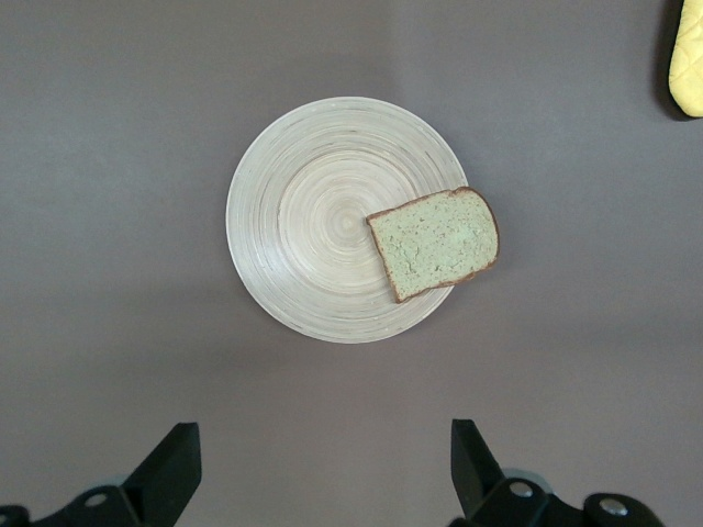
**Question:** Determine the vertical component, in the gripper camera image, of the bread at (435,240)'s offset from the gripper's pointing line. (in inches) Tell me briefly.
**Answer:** 2.5 in up relative to the gripper axis.

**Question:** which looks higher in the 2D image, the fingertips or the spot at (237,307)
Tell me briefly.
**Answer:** The spot at (237,307) is higher in the 2D image.

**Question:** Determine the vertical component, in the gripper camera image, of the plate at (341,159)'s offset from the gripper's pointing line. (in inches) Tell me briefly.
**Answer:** 6.5 in up relative to the gripper axis.

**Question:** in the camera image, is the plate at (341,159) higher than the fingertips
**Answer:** Yes.

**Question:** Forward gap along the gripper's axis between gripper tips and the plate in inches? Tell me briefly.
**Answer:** Approx. 15.2 in.

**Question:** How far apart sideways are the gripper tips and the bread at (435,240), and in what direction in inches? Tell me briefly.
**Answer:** About 4.2 in right.

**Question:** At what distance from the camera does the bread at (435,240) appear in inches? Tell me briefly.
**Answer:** Its depth is about 20.0 in.

